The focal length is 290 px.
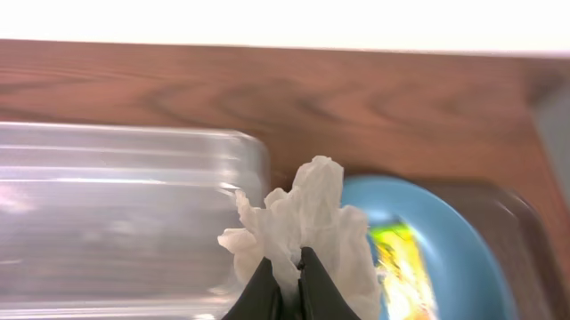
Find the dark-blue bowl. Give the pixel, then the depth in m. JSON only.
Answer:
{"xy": [463, 258], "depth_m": 0.276}

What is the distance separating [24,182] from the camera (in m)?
0.294

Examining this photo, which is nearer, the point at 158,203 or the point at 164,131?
the point at 158,203

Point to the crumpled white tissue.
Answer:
(306, 221)

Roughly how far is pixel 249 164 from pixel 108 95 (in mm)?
197

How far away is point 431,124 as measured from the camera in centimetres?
37.8

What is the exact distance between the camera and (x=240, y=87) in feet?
1.229

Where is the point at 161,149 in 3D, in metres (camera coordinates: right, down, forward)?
(-0.142, -0.012, 0.326)

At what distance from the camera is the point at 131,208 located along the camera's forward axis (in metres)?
0.293

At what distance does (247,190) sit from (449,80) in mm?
330

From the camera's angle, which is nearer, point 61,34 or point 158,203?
point 158,203

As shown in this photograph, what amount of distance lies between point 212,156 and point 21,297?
0.208 meters

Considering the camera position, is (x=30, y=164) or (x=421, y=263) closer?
(x=421, y=263)

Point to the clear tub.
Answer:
(117,204)

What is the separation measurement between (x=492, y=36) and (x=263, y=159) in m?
0.365

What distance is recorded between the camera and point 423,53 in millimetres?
431

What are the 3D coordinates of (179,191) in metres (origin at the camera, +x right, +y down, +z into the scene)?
(-0.114, 0.033, 0.305)

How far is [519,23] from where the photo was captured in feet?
1.262

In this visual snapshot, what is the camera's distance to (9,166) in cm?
30.0

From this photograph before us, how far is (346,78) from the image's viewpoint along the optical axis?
397 mm
